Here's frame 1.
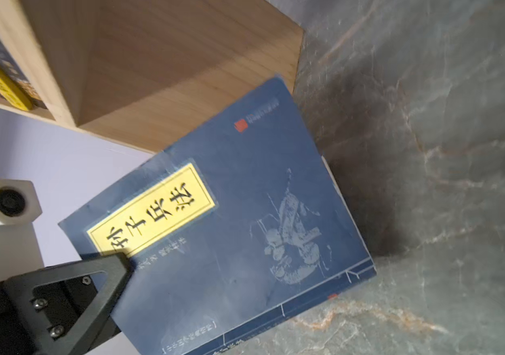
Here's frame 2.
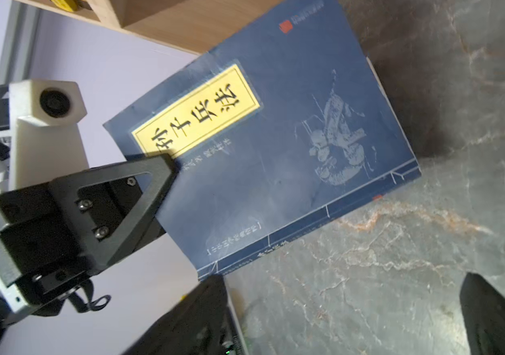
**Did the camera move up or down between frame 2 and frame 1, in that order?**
up

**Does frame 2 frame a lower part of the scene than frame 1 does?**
yes

